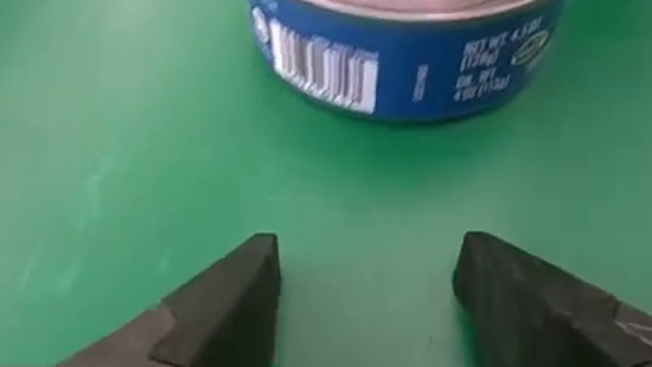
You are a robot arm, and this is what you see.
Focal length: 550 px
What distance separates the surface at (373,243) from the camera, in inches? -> 4.4in
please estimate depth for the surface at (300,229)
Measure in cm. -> 11.4cm
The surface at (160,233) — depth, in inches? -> 4.5in
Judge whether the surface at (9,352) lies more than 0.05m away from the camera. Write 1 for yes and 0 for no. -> 1
